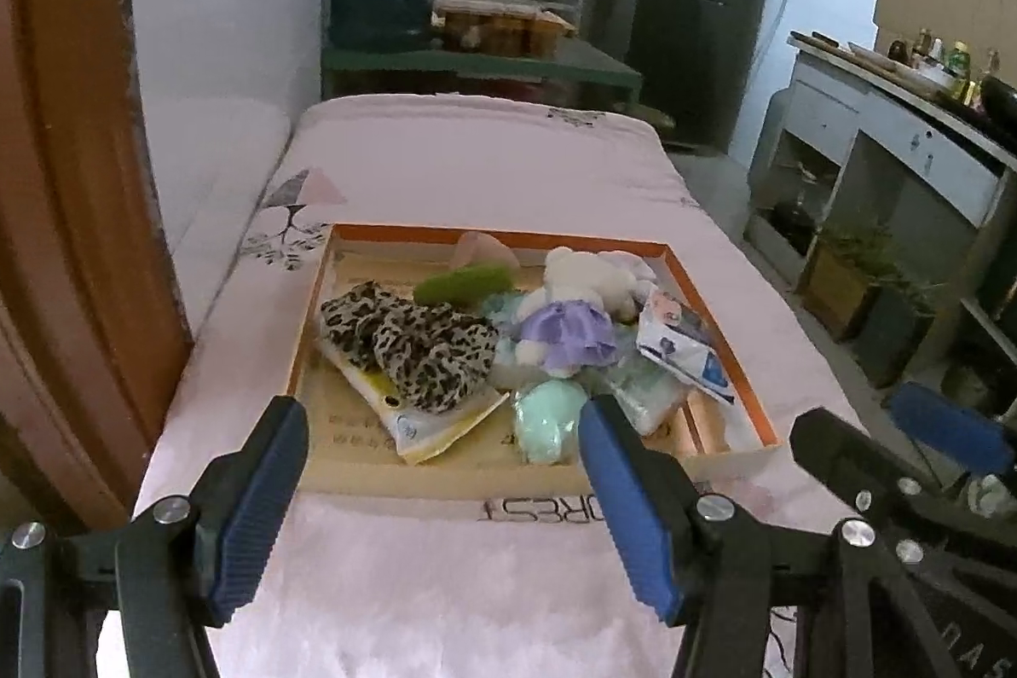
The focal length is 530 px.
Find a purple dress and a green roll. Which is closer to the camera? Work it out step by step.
Purple dress: pixel (577, 311), depth: about 30.4 cm
Green roll: pixel (464, 284), depth: about 34.4 cm
Comparison: 30.4 < 34.4
Closer to the camera: purple dress
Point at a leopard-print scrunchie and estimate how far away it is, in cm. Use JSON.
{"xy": [407, 338], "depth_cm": 31.2}
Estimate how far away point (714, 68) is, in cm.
217.5
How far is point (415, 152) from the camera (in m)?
0.650
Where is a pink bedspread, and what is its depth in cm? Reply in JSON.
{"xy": [479, 159], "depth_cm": 65.0}
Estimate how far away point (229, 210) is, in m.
0.452
